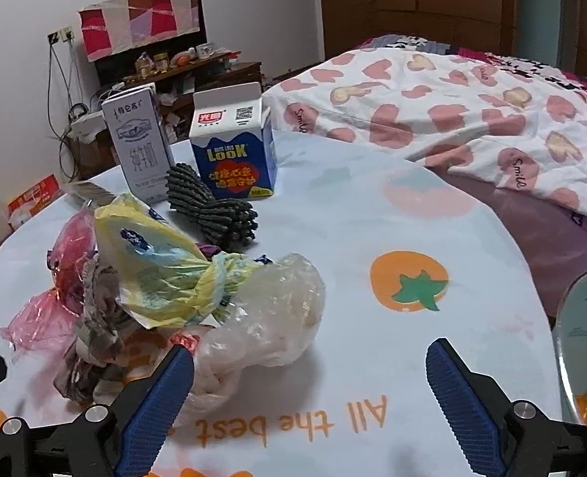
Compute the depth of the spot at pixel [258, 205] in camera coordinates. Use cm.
31.6 cm
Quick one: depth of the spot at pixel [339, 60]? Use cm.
107.2 cm
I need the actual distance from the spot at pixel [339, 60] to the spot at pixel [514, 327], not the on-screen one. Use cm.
114.3 cm
